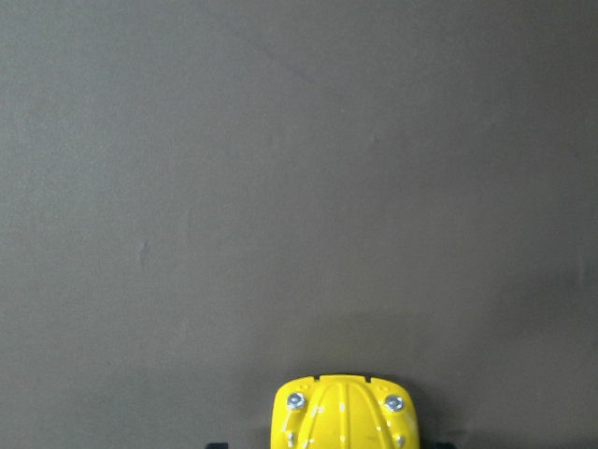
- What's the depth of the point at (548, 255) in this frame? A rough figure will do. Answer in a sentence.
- Relative to the camera, the point at (548, 255) sits at a depth of 15 centimeters.
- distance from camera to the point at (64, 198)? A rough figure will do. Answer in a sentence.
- Measured from the camera, the point at (64, 198) is 16 centimeters away.
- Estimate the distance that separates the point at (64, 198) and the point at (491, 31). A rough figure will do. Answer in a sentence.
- In the real scene, the point at (64, 198) and the point at (491, 31) are separated by 16 centimeters, point to point.
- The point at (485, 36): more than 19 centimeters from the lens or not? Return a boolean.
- false
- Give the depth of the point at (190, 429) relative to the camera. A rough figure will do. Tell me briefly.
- The scene depth at the point at (190, 429) is 16 centimeters.
